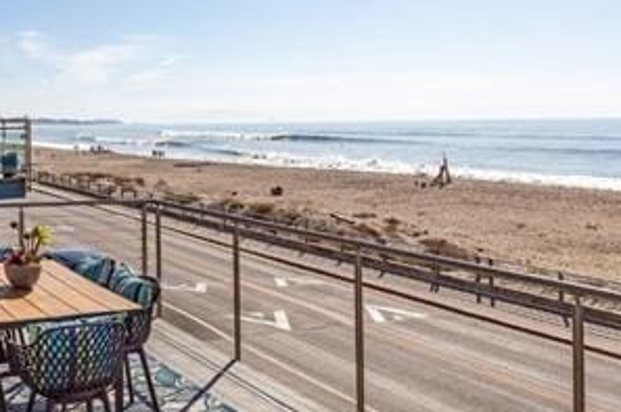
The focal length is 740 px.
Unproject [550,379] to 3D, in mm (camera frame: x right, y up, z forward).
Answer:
(1939, -1412, 6728)

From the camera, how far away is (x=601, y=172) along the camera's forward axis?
40.9 metres

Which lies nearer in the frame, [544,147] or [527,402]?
[527,402]

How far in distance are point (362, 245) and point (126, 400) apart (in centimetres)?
161

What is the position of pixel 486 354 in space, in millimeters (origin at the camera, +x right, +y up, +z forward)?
(1599, -1371, 7511)

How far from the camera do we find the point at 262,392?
14.8 ft

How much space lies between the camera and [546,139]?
232 feet

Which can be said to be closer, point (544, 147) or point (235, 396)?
point (235, 396)

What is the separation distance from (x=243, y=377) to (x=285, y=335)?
301 centimetres

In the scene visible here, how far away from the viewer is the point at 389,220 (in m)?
21.9

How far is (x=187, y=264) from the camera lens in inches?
480

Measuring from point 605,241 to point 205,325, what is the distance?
13895mm

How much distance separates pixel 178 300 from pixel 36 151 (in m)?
56.9

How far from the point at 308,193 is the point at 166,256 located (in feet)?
55.8

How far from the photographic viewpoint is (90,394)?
3.14m

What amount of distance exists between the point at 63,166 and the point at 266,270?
3772 cm

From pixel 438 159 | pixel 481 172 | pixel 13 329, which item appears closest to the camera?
pixel 13 329

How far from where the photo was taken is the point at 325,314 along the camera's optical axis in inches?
351

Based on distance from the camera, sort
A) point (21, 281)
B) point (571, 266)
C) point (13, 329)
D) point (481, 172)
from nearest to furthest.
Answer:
point (13, 329)
point (21, 281)
point (571, 266)
point (481, 172)

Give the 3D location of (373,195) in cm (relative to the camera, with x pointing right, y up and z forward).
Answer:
(229, 45, 2940)

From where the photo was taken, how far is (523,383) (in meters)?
6.52

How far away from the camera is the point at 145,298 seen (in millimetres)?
3877
